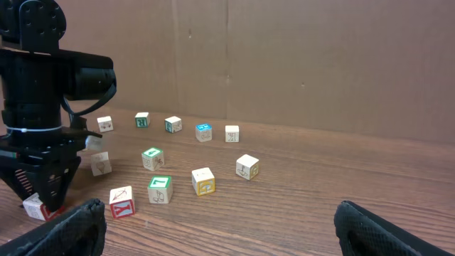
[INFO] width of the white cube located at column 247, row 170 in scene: 3.9 cm
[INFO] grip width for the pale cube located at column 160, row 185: 3.6 cm
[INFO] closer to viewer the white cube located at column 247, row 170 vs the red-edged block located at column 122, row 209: the red-edged block
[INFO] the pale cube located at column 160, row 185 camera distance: 34.4 cm
